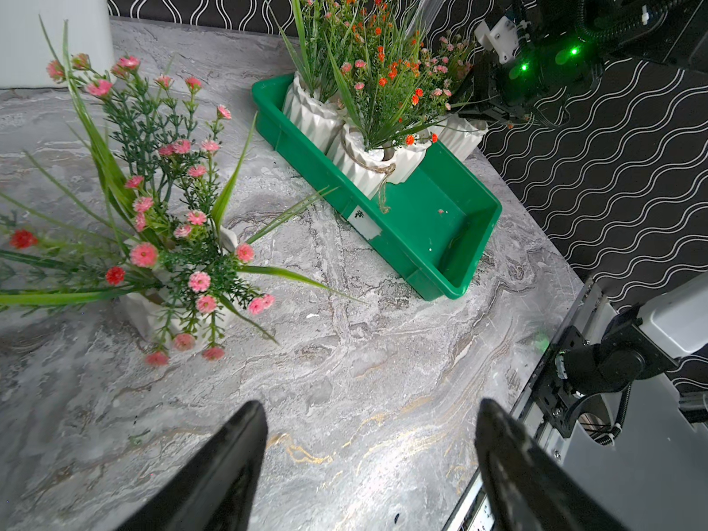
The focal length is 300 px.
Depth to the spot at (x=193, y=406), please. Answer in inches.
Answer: 10.6 inches
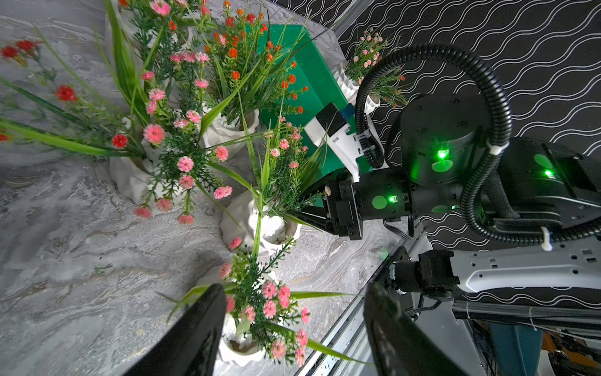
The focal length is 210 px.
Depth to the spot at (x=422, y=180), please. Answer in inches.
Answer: 8.0 inches
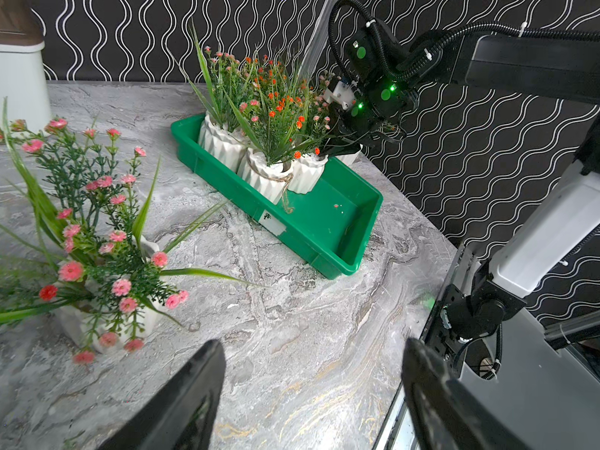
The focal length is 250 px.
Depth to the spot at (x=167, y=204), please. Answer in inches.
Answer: 15.6 inches
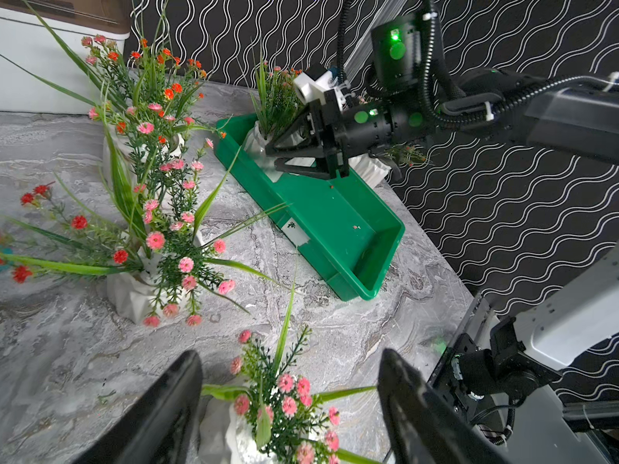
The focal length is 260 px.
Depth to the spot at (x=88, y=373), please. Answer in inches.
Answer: 9.1 inches
